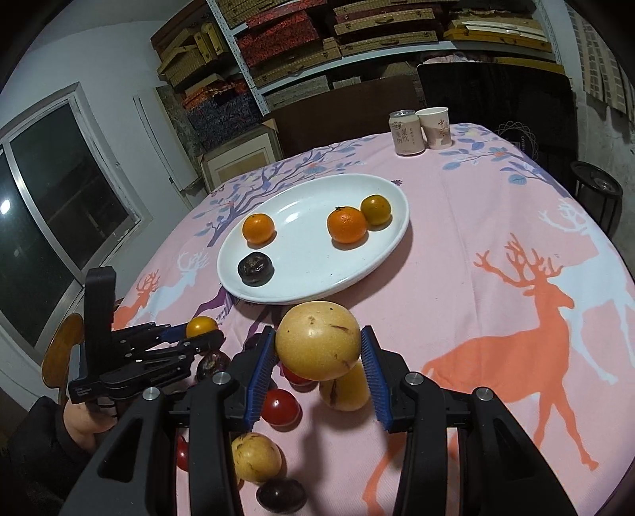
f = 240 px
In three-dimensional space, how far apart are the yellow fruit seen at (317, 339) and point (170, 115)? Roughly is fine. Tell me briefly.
Roughly 192 cm in a straight line.
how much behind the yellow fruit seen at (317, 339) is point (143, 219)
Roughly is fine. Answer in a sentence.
That's about 112 cm.
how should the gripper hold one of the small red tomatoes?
gently, with a light grip
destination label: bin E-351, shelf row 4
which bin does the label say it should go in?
bin E-351
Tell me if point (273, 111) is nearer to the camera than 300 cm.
yes
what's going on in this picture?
a gripper with blue-lined jaws is at a pale yellow, round item over a pink deer-print tablecloth, with a white plate of small fruit or tomatoes behind it and a second gripper on the left.
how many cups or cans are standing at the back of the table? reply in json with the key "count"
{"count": 2}
